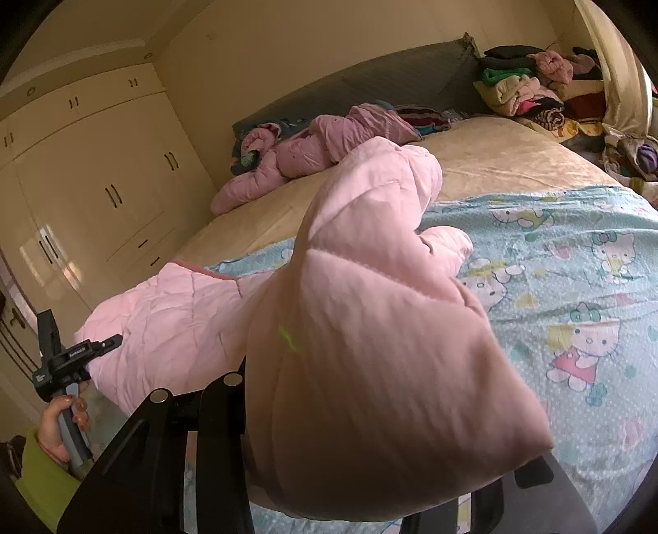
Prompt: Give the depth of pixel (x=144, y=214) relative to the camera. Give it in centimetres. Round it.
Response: 185 cm

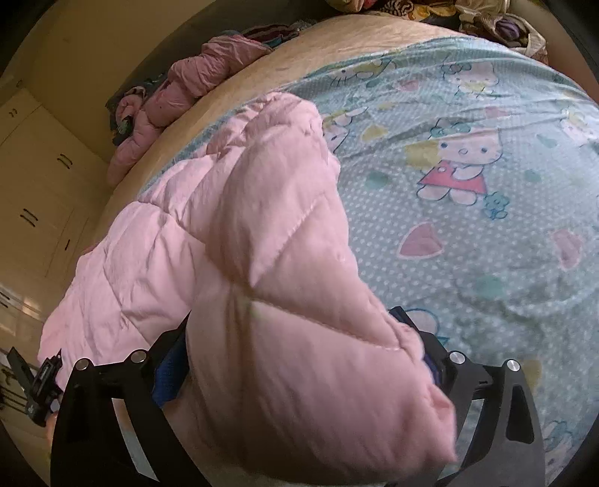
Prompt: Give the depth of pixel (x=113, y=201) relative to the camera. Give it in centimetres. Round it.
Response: 97 cm

